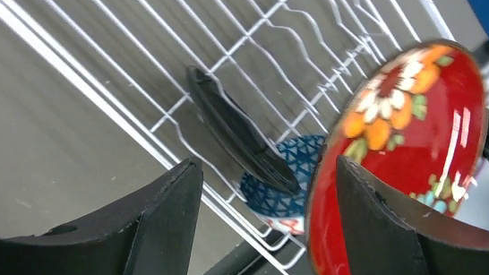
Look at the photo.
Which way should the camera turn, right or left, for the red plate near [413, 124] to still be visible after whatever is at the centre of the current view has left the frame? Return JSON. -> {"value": "right"}
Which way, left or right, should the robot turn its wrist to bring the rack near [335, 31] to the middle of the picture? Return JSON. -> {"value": "right"}
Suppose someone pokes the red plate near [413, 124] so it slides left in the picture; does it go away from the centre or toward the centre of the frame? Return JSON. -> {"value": "toward the centre"}
